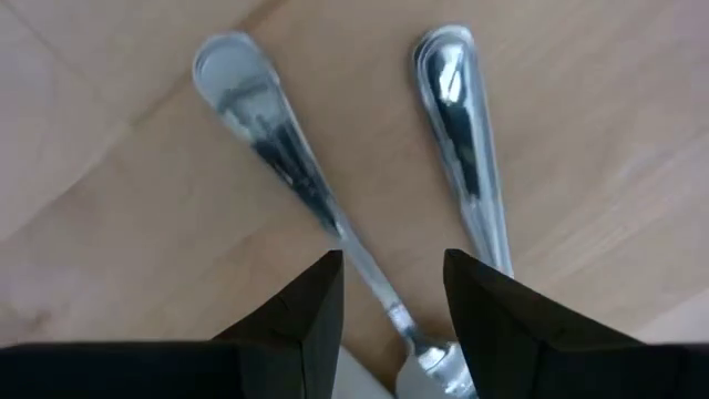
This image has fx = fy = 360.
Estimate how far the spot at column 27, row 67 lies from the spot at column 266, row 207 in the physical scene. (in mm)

Best guess: 73 mm.

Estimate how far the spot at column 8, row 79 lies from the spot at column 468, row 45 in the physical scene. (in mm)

Best guess: 127 mm.

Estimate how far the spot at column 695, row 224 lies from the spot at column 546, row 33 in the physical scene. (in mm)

Best guess: 102 mm.

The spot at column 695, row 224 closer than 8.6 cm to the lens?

no

